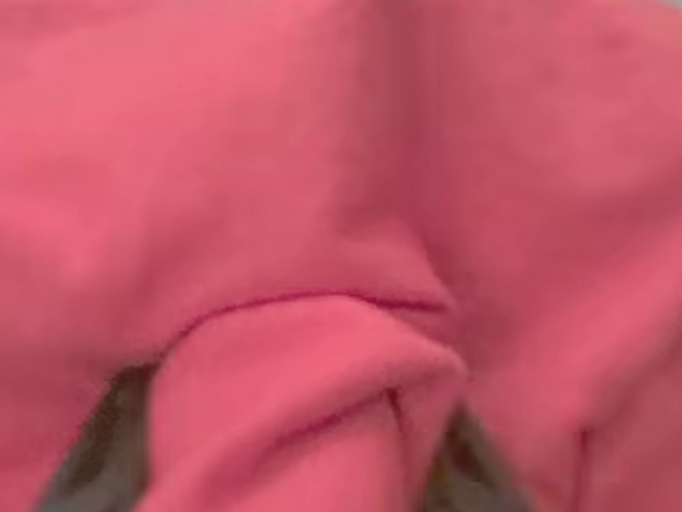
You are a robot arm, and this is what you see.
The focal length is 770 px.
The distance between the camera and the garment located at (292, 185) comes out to four inches.
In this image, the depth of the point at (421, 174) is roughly four inches.
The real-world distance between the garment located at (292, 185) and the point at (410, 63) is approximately one inch.
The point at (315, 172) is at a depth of four inches.
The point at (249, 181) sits four inches from the camera.
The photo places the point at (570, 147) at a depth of four inches.
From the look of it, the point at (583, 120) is four inches from the camera.
